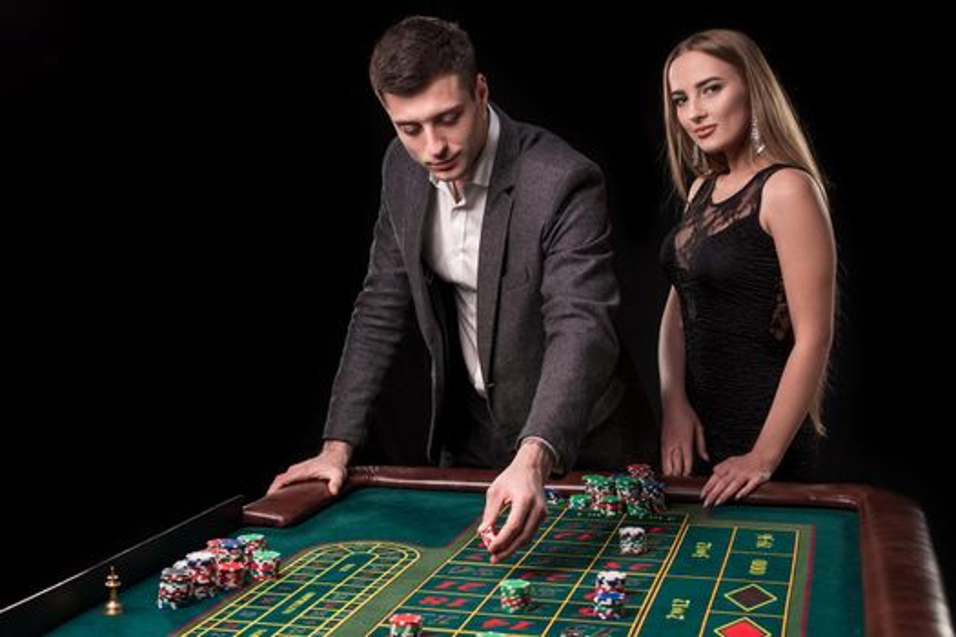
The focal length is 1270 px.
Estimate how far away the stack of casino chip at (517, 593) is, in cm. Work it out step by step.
Endpoints: (514, 578), (514, 612)
Actual size ≈ 5.8 cm
Apparent size = 612 - 578 = 34 px
Distance = focal length * actual size / apparent size = 1270 * 5.8 / 34 = 216.6 cm
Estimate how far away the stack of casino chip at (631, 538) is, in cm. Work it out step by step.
Endpoints: (618, 540), (647, 540)
Actual size ≈ 5.8 cm
Apparent size = 647 - 618 = 29 px
Distance = focal length * actual size / apparent size = 1270 * 5.8 / 29 = 254.0 cm
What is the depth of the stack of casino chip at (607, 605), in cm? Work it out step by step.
Endpoints: (593, 605), (624, 605)
Actual size ≈ 5.2 cm
Apparent size = 624 - 593 = 31 px
Distance = focal length * actual size / apparent size = 1270 * 5.2 / 31 = 213.0 cm
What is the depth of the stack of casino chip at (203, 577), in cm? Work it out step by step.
Endpoints: (198, 550), (208, 597)
Actual size ≈ 8.7 cm
Apparent size = sqrt((208 - 198)^2 + (597 - 550)^2) = 48 px
Distance = focal length * actual size / apparent size = 1270 * 8.7 / 48 = 230.2 cm
